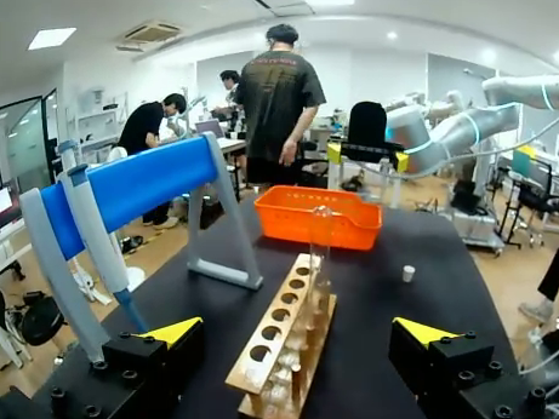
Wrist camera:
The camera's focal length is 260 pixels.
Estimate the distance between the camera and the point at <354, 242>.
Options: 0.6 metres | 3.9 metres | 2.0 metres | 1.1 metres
0.6 metres
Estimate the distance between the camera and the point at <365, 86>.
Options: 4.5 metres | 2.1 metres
4.5 metres
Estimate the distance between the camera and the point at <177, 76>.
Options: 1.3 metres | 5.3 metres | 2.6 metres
5.3 metres
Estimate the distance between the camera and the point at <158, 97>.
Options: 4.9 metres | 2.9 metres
4.9 metres
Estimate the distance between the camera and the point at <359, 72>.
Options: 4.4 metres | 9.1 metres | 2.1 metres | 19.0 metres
4.4 metres
